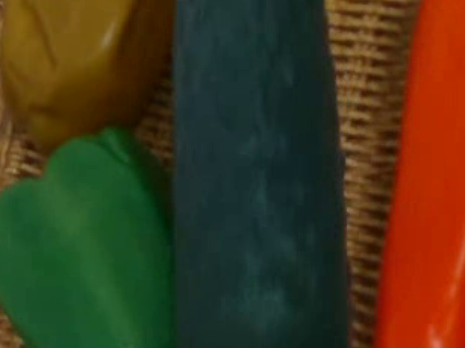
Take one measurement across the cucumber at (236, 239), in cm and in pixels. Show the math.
Actual span: about 3.2 cm
Edge pixels: (174, 239), (344, 239)
Span in the image = 344 - 174 = 170 px
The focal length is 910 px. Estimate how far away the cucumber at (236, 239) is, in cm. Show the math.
Depth = focal length * actual span / span in the image = 910 * 3.2 / 170 = 17.1 cm
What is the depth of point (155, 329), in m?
0.251
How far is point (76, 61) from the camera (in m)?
0.285
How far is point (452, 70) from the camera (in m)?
0.252
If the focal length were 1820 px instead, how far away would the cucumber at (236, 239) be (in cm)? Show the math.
Depth = focal length * actual span / span in the image = 1820 * 3.2 / 170 = 34.3 cm
